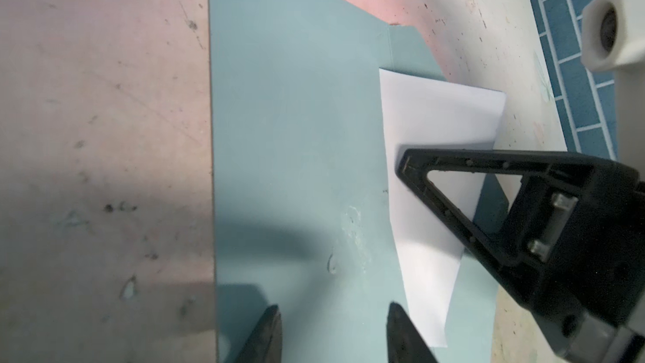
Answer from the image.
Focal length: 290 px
**Question:** gripper has to go right for the white folded letter at (435, 115)?
**Answer:** Yes.

**Question:** Given the gripper's current pointing direction, how far ahead of the fingertips is the white folded letter at (435, 115) (centimeters)? Roughly is fine. Number only.
**Answer:** 9

